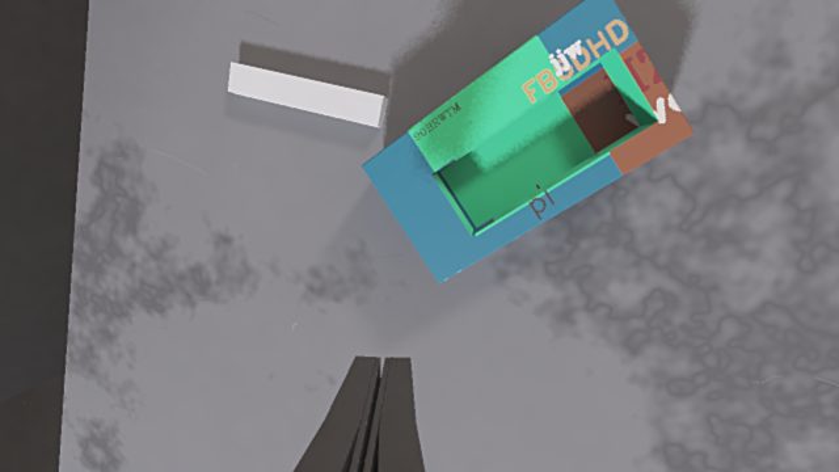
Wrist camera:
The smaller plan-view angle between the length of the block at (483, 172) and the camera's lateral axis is 34°.
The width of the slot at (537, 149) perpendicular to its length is 1.0in.
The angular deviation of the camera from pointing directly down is 15°.
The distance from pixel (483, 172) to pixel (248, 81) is 4.2in.
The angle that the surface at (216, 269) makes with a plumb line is 90°.
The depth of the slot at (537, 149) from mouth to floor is 0.6in.
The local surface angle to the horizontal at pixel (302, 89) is 0°.
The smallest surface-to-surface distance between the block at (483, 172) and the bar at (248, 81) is 0.5in.
